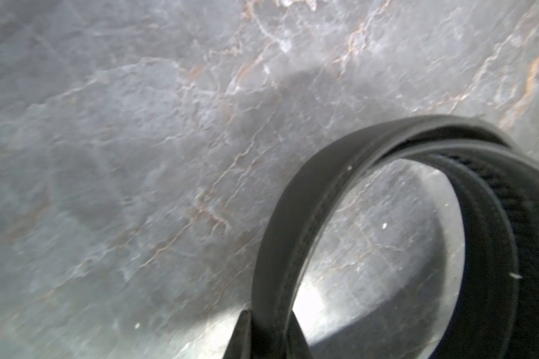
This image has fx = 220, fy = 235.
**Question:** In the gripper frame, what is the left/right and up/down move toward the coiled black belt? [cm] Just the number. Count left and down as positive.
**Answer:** (-14.8, 4.3)

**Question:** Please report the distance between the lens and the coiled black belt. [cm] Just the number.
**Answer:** 13.1

